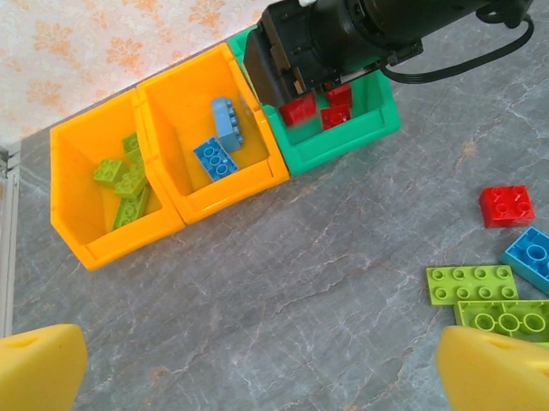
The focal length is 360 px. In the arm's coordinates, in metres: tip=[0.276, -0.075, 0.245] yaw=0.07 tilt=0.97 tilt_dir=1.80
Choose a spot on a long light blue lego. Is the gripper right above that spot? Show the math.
Long light blue lego: at (525, 255)
Spot straight below the gripper: (331, 384)
Error right in the picture: about 0.164 m
Error up in the picture: about 0.088 m
Picture right, in the arm's axes = (cos(yaw), sin(yaw)) = (cos(0.07), sin(0.07)) = (0.998, 0.070)
Picture up, in the arm's axes = (-sin(yaw), cos(yaw)) = (-0.070, 0.998)
Move = error right * picture right + error up * picture up = 0.164 * (0.998, 0.070) + 0.088 * (-0.070, 0.998) = (0.158, 0.099) m
Goal = tip + move = (0.276, -0.075) + (0.158, 0.099) = (0.434, 0.024) m
Length of the move = sqrt(0.158^2 + 0.099^2) = 0.186 m
Lined up (within 0.02 m)? 0.186 >= 0.02, so no
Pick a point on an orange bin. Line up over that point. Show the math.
Orange bin: at (176, 97)
Spot straight below the gripper: (331, 384)
Error right in the picture: about -0.153 m
Error up in the picture: about 0.324 m
Picture right, in the arm's axes = (cos(yaw), sin(yaw)) = (cos(0.07), sin(0.07)) = (0.998, 0.070)
Picture up, in the arm's axes = (-sin(yaw), cos(yaw)) = (-0.070, 0.998)
Move = error right * picture right + error up * picture up = -0.153 * (0.998, 0.070) + 0.324 * (-0.070, 0.998) = (-0.175, 0.313) m
Goal = tip + move = (0.276, -0.075) + (-0.175, 0.313) = (0.101, 0.238) m
Length of the move = sqrt((-0.175)^2 + 0.313^2) = 0.359 m
Lined up before moving (within 0.02 m)? 0.359 >= 0.02, so no
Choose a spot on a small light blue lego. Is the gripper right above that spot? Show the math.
Small light blue lego: at (212, 156)
Spot straight below the gripper: (331, 384)
Error right in the picture: about -0.108 m
Error up in the picture: about 0.239 m
Picture right, in the arm's axes = (cos(yaw), sin(yaw)) = (cos(0.07), sin(0.07)) = (0.998, 0.070)
Picture up, in the arm's axes = (-sin(yaw), cos(yaw)) = (-0.070, 0.998)
Move = error right * picture right + error up * picture up = -0.108 * (0.998, 0.070) + 0.239 * (-0.070, 0.998) = (-0.125, 0.231) m
Goal = tip + move = (0.276, -0.075) + (-0.125, 0.231) = (0.151, 0.156) m
Length of the move = sqrt((-0.125)^2 + 0.231^2) = 0.263 m
Lined up (within 0.02 m)? 0.263 >= 0.02, so no
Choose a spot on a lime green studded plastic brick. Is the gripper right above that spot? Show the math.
Lime green studded plastic brick: at (483, 282)
Spot straight below the gripper: (331, 384)
Error right in the picture: about 0.132 m
Error up in the picture: about 0.072 m
Picture right, in the arm's axes = (cos(yaw), sin(yaw)) = (cos(0.07), sin(0.07)) = (0.998, 0.070)
Picture up, in the arm's axes = (-sin(yaw), cos(yaw)) = (-0.070, 0.998)
Move = error right * picture right + error up * picture up = 0.132 * (0.998, 0.070) + 0.072 * (-0.070, 0.998) = (0.127, 0.081) m
Goal = tip + move = (0.276, -0.075) + (0.127, 0.081) = (0.403, 0.006) m
Length of the move = sqrt(0.127^2 + 0.081^2) = 0.151 m
Lined up (within 0.02 m)? 0.151 >= 0.02, so no
